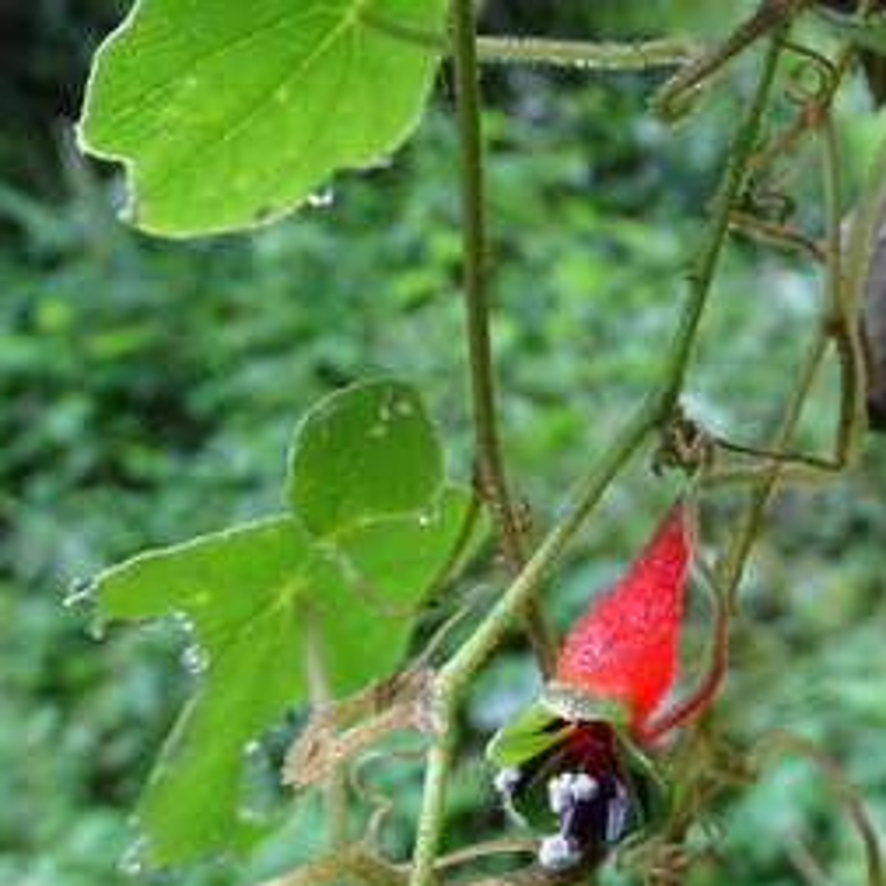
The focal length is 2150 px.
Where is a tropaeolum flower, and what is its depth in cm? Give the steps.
Location: (600, 712)
Opposite edges: (544, 863), (681, 506)
Size in the image = √((681 − 544)² + (863 − 506)²) = 382 px
Actual size ≈ 3.4 cm
Distance = focal length × actual size ÷ size in the image = 2150 × 3.4 ÷ 382 = 19.1 cm
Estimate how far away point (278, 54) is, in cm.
22.3
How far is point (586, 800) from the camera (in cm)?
18.3
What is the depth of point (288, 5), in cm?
21.9
